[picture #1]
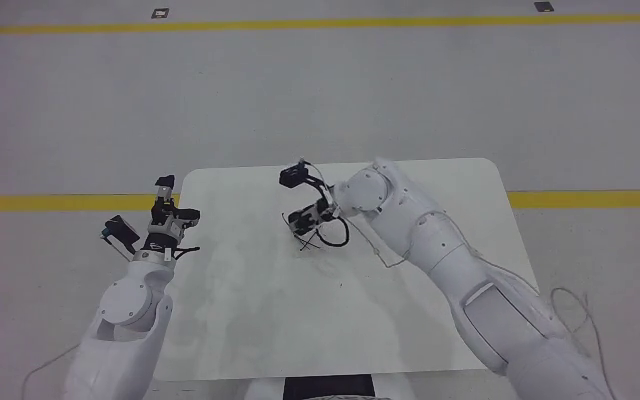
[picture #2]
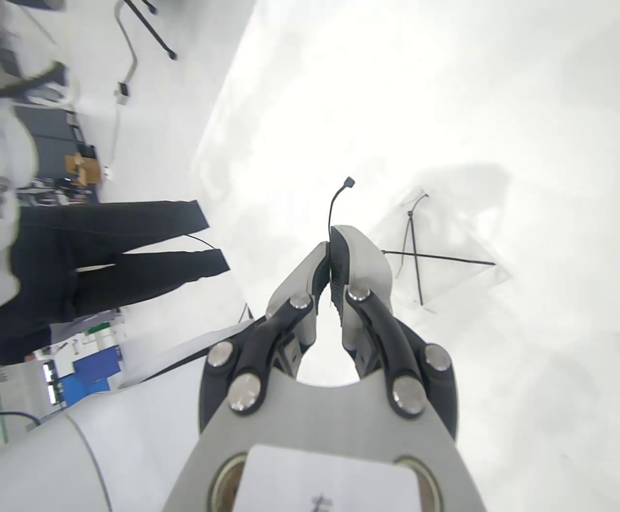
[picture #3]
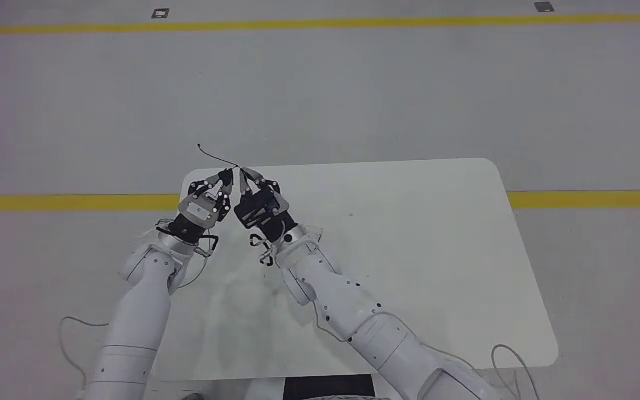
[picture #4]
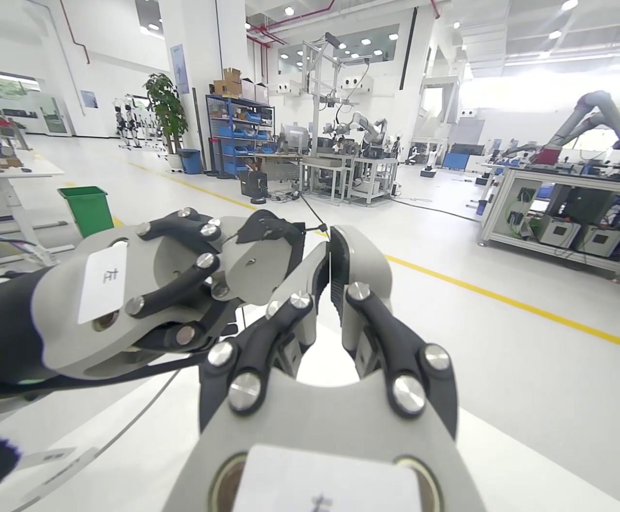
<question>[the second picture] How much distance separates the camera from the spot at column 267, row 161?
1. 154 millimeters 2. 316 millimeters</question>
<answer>2</answer>
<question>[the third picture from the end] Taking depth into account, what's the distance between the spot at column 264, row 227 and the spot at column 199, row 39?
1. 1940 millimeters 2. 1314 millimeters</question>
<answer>1</answer>
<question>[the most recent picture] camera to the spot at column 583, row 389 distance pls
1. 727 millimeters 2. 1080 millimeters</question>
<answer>2</answer>
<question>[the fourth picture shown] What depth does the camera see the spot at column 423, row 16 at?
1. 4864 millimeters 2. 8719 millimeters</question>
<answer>1</answer>
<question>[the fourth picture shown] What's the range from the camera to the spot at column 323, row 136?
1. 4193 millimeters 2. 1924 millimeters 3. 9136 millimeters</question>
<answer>1</answer>
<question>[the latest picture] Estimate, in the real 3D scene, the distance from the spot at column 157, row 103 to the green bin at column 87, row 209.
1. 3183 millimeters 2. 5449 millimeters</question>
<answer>1</answer>
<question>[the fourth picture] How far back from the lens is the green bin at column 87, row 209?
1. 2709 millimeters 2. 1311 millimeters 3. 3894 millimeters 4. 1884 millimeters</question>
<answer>4</answer>
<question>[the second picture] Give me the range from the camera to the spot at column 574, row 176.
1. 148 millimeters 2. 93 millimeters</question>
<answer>1</answer>
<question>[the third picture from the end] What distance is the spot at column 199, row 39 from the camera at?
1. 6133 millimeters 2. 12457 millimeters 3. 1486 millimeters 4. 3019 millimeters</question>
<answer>3</answer>
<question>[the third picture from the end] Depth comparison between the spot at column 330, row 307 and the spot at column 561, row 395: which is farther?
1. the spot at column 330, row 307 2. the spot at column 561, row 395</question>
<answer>1</answer>
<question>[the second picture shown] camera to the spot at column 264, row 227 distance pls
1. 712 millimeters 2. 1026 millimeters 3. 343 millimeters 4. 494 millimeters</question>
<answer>3</answer>
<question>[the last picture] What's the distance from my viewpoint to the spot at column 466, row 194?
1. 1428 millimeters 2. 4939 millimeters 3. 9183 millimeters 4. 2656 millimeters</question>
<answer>2</answer>
